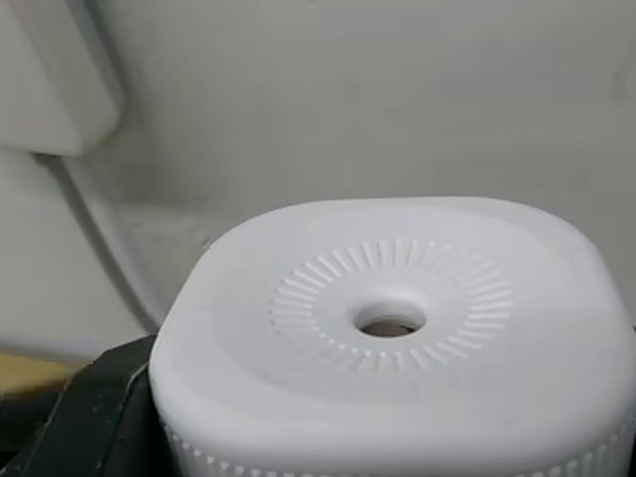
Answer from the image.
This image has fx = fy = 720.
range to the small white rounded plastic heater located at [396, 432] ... 6.6 cm
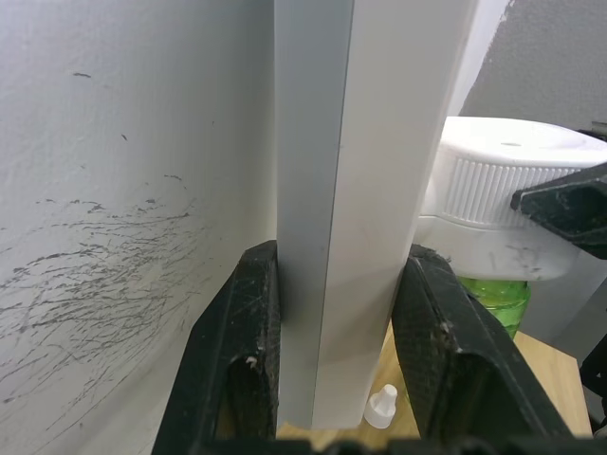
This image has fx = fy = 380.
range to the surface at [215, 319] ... 6.7 cm
